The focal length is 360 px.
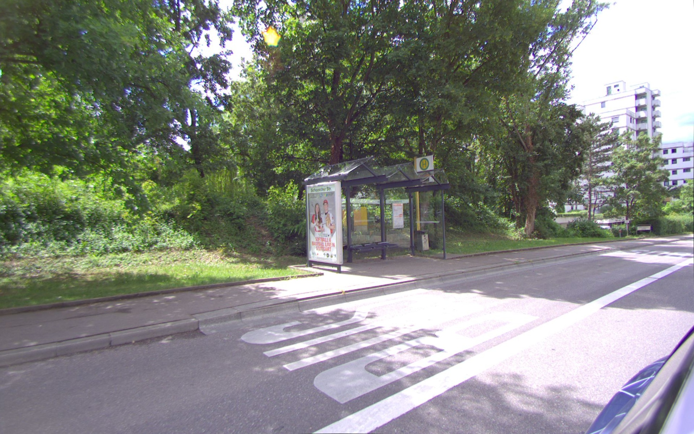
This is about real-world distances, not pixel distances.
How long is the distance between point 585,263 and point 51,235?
16524 millimetres

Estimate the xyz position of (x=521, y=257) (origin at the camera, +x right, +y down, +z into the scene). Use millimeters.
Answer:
(6083, 1460, 12170)

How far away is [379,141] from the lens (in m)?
15.6

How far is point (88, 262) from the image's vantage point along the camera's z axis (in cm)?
949

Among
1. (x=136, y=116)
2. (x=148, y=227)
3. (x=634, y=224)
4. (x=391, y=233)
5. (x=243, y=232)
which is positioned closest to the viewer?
(x=136, y=116)

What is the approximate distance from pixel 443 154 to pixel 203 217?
524 inches

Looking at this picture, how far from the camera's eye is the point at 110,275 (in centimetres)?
815

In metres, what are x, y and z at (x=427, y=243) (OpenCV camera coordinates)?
(3.07, 1.06, 12.99)

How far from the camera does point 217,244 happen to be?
1209 centimetres

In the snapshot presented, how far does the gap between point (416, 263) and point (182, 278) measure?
6228 millimetres

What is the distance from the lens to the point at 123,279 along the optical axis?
7698 mm

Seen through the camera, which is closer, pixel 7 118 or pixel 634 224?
pixel 7 118

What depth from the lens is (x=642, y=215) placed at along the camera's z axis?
1326 inches

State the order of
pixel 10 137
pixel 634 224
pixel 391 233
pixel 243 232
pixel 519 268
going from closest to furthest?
pixel 10 137, pixel 519 268, pixel 243 232, pixel 391 233, pixel 634 224

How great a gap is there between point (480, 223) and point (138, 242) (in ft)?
66.3

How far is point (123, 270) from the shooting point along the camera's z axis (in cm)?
922

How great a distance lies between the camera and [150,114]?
235 inches

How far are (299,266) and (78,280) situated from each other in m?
4.94

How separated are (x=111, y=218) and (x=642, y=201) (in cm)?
4158

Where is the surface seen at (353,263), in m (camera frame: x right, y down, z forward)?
(0.32, 1.43, 10.55)

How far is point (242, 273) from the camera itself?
8341 mm

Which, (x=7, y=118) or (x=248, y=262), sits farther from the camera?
(x=248, y=262)
